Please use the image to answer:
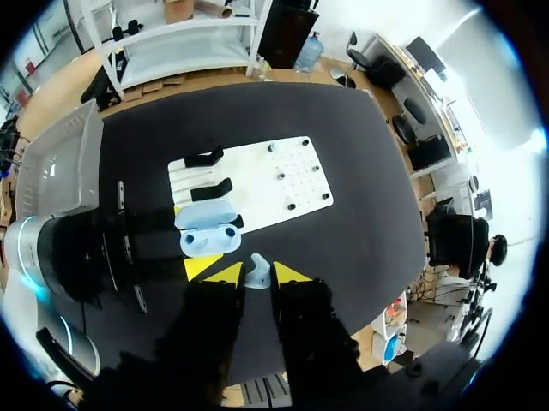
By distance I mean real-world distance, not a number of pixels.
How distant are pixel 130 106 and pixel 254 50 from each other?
1074mm

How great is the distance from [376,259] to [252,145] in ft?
1.28

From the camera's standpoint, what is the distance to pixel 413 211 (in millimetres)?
436

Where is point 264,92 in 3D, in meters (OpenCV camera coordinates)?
(0.002, -0.263, 0.388)

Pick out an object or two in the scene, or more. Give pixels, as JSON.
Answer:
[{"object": "earbud", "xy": [256, 272]}]

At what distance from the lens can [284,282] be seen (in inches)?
3.42

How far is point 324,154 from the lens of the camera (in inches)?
15.14

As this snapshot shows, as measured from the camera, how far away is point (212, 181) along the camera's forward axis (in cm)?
30.8

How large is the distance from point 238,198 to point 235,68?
1546 mm

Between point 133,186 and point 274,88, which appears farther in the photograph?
point 274,88

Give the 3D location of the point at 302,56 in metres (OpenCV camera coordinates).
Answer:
(0.360, -1.342, 1.271)

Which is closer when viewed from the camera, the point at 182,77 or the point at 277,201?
the point at 277,201

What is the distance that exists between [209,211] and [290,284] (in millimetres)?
81

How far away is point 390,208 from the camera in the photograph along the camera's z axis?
1.332 ft

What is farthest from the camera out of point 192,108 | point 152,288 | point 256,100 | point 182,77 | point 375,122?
point 182,77

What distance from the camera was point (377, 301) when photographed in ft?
1.12

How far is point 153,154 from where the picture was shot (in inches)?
11.67

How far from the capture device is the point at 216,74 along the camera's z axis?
1243 mm
